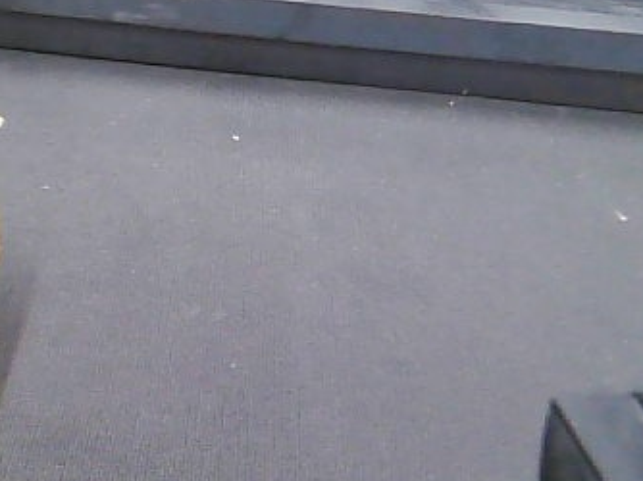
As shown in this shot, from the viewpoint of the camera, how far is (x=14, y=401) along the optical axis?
1.700 feet

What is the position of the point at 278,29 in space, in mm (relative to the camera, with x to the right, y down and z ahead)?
(-38, -189, 844)

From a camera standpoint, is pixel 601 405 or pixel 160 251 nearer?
pixel 601 405

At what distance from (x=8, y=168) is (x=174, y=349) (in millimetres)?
229

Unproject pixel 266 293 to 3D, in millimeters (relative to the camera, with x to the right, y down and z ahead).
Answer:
(-36, 35, 628)

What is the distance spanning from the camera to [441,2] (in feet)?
3.508

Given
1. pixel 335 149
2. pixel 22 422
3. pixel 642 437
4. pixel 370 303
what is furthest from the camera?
pixel 335 149

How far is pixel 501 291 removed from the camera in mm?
668

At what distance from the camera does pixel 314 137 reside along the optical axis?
2.630 ft

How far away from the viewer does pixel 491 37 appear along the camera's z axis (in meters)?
0.858

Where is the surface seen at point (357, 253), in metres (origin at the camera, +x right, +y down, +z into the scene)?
(0.025, 0.009, 0.680)

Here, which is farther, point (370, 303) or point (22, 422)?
point (370, 303)

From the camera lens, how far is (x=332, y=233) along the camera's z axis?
27.26 inches

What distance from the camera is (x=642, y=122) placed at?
904 millimetres

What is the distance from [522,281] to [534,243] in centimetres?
5.2

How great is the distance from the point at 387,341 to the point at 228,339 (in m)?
0.101

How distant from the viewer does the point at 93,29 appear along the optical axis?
0.841 meters

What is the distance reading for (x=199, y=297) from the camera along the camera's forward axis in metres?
0.614

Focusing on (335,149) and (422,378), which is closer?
(422,378)

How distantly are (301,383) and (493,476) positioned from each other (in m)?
0.117

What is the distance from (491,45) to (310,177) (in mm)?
233

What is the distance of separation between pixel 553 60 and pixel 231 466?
52.9cm

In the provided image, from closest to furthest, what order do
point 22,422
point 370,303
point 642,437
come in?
point 642,437 < point 22,422 < point 370,303
